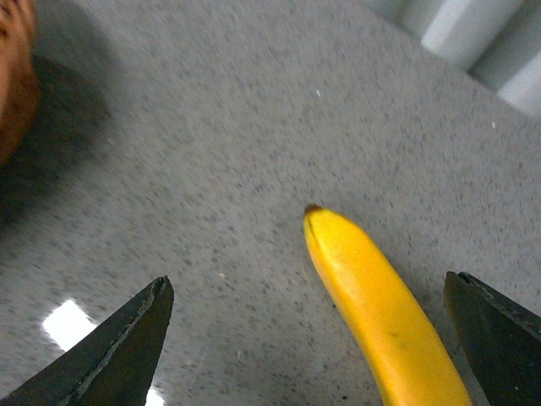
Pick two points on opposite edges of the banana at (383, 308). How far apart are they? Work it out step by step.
Real span ≈ 3.3 cm
Endpoints: (349, 326), (411, 295)
Span in pixels = sqrt((411 - 349)^2 + (326 - 295)^2) = 69 px
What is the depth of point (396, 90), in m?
0.248
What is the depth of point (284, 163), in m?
0.219
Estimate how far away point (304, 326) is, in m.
0.181
